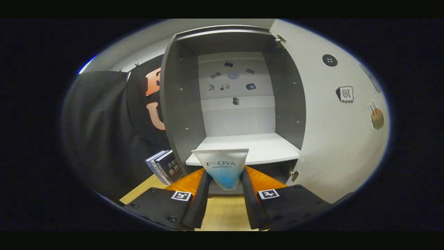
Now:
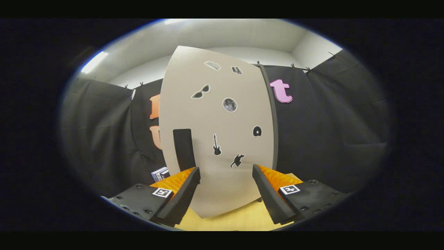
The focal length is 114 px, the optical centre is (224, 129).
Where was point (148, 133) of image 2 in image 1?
[145, 112]
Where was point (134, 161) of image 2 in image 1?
[133, 147]
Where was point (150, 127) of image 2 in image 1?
[147, 105]
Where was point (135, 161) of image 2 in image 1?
[134, 147]
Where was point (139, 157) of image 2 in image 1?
[138, 141]
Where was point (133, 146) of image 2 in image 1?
[131, 130]
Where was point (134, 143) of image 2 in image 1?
[132, 126]
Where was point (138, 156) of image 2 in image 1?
[137, 141]
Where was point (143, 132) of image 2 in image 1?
[140, 113]
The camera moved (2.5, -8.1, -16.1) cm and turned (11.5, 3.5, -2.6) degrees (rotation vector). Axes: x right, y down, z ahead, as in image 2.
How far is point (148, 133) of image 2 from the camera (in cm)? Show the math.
Same point in image 1: (145, 112)
Lens distortion: too large to triangulate
Depth by eye ≈ 93.4 cm
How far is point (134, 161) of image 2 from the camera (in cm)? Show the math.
Same point in image 1: (133, 147)
Lens distortion: too large to triangulate
Depth by eye ≈ 86.2 cm
